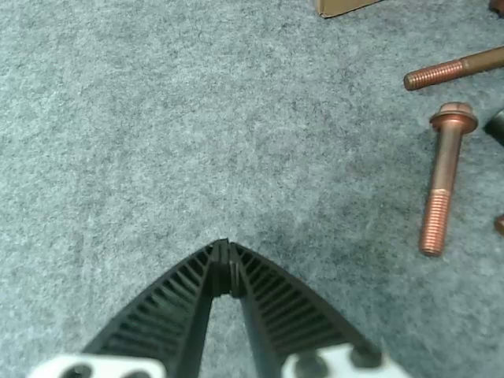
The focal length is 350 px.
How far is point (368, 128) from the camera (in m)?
0.188
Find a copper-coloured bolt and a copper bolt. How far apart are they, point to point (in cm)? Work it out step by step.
Copper-coloured bolt: at (453, 121), depth ≈ 17.0 cm
Copper bolt: at (491, 59), depth ≈ 18.6 cm
Gap in the image plane ≈ 4.6 cm
Depth gap = 18.6 − 17.0 = 1.6 cm
Straight-line distance = √(gap in the image plane² + depth gap²) = √(4.6² + 1.6²) = 4.9 cm
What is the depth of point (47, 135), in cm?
20.7
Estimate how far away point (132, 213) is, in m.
0.183
